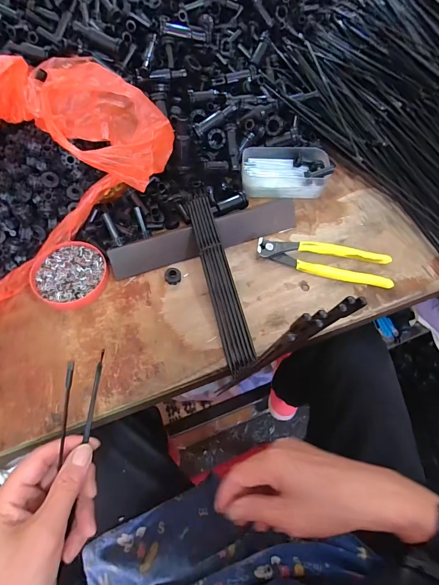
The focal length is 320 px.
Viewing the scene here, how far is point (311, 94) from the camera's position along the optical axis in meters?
0.49

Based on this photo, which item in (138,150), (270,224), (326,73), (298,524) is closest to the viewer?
(298,524)

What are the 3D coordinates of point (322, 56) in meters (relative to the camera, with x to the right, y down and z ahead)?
(0.172, -0.393, 0.536)

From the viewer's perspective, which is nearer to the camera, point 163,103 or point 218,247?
point 218,247

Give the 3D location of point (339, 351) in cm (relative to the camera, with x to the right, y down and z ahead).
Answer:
(17.0, 8.4, 45.9)

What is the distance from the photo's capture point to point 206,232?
38.5 cm

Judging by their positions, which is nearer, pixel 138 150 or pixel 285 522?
pixel 285 522

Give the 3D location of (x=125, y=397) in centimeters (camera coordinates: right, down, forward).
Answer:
(-9.3, 10.4, 31.8)

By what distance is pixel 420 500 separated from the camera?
24.4 cm

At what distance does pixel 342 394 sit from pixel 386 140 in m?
0.37

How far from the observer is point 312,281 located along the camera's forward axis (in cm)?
39.5

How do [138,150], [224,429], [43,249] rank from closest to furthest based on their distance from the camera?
1. [138,150]
2. [43,249]
3. [224,429]

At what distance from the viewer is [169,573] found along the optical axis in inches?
13.45

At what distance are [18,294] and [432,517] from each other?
43.8 centimetres

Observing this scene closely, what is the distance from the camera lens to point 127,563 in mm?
340

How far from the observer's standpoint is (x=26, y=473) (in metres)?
0.24

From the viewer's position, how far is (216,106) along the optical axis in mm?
445

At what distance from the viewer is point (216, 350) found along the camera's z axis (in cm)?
34.8

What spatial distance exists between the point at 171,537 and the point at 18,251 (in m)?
0.37

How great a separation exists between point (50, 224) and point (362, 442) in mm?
471

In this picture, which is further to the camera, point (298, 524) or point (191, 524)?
point (191, 524)

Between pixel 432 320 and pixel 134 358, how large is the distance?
101.4 cm

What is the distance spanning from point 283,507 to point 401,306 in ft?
0.89
